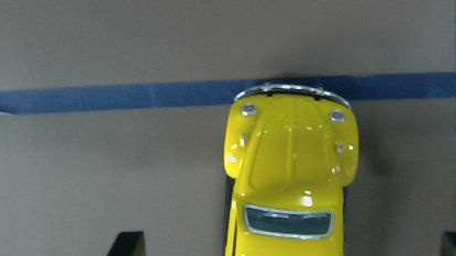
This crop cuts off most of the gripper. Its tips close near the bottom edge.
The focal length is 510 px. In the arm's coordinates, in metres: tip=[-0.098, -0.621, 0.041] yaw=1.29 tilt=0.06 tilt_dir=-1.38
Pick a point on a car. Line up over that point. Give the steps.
Car: pixel (292, 138)
Going straight down, the gripper lands at: (289, 245)
Offset right in the picture ≈ 0.001 m
Offset up in the picture ≈ 0.033 m
Picture right, in the arm's axes = (cos(yaw), sin(yaw)) = (cos(1.29), sin(1.29)) = (0.277, 0.961)
Picture up, in the arm's axes = (-sin(yaw), cos(yaw)) = (-0.961, 0.277)
Move = offset right * picture right + offset up * picture up = 0.001 * (0.277, 0.961) + 0.033 * (-0.961, 0.277) = (-0.031, 0.010) m
New position = tip + move = (-0.098, -0.621) + (-0.031, 0.010) = (-0.129, -0.611) m
Distance to move = sqrt((-0.031)^2 + 0.010^2) = 0.033 m
Lined up already (within 0.02 m)? 0.033 >= 0.02, so no
